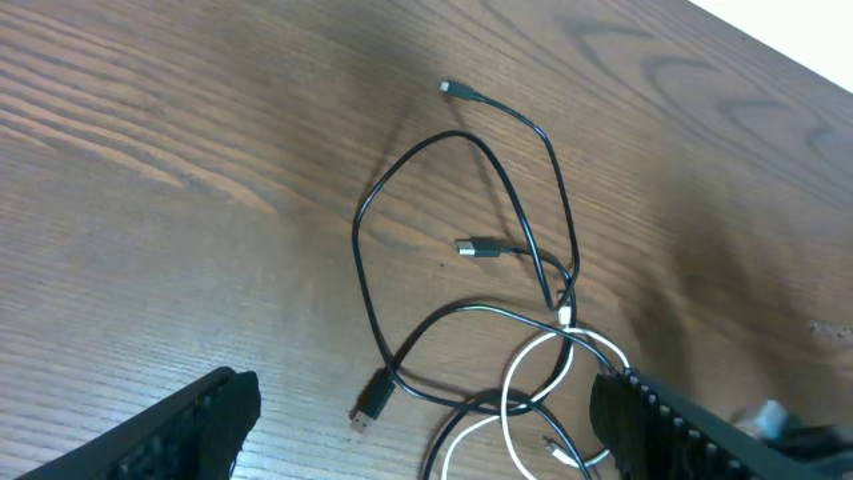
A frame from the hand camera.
Please estimate how far the black USB plug at (377, 392) lies ahead of the gripper tips along its pointing axis. Answer in cm. Round it. Number only.
16
Please say if the black USB plug at (377, 392) is on the left or right of the tool.
left
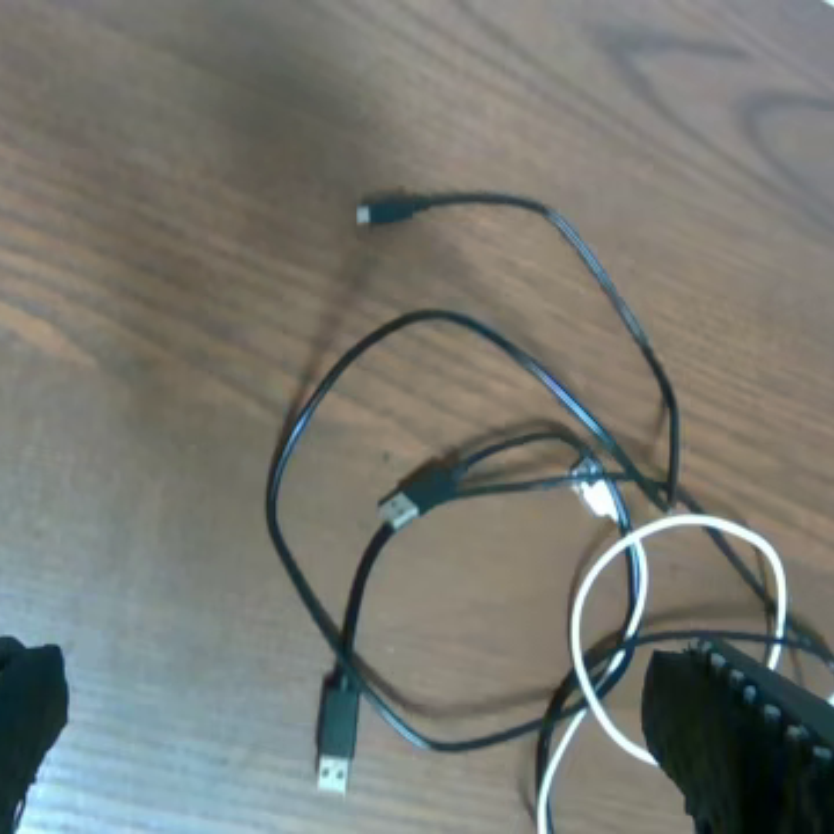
Please estimate how far the black USB plug at (339, 696) lies ahead of the gripper tips along its pointing axis. Answer in cm. Round it. Number only.
16
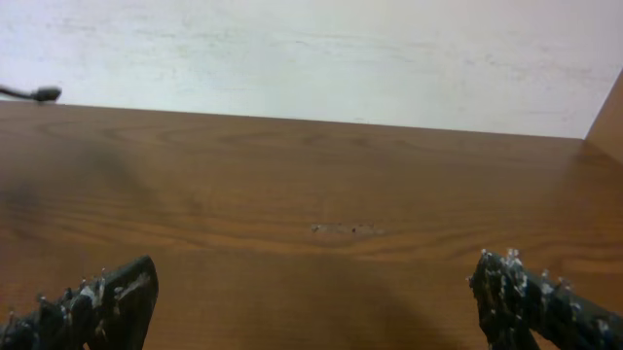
Please estimate how far the brown side board at (314, 225) lies ahead of the gripper tips along its pointing axis. Answer in cm. Round it. Number only.
23
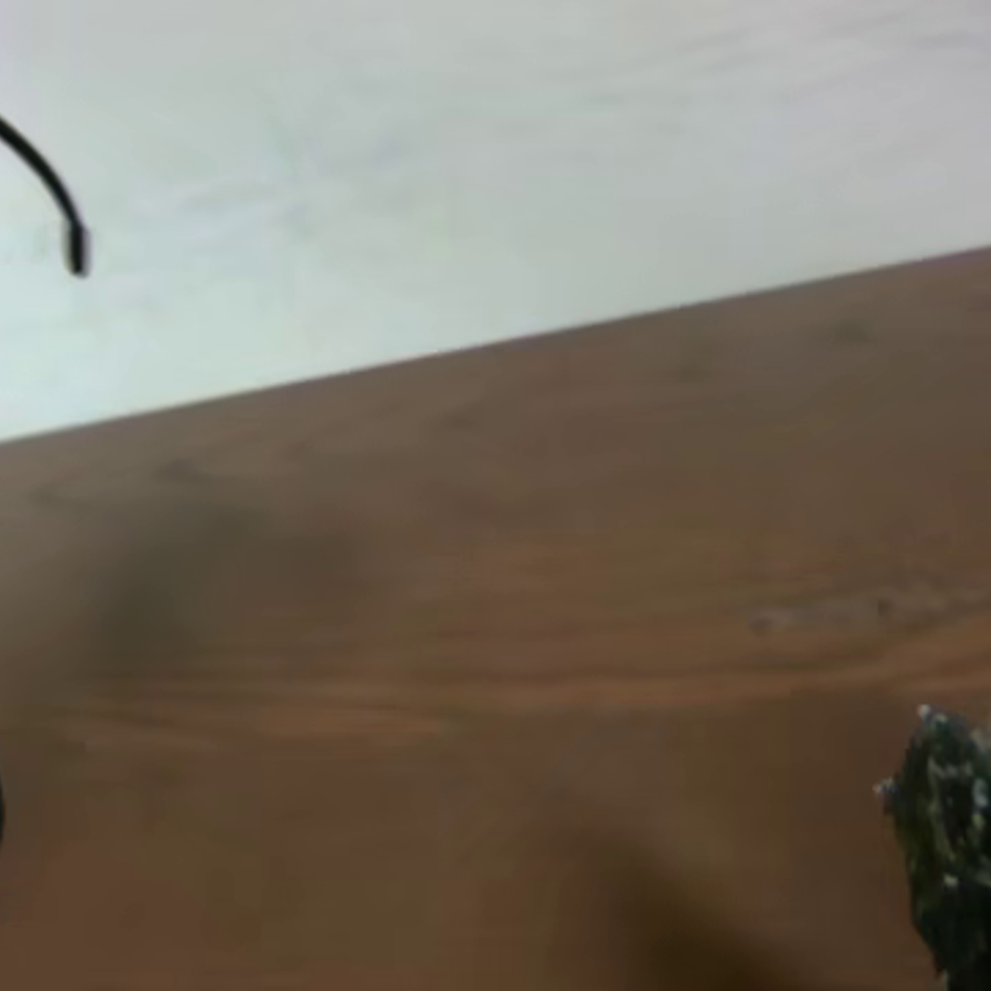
Please estimate how far the brown side board at (447, 645) lies ahead of the gripper tips along its pointing axis. Answer in cm. Round it. Number only.
24
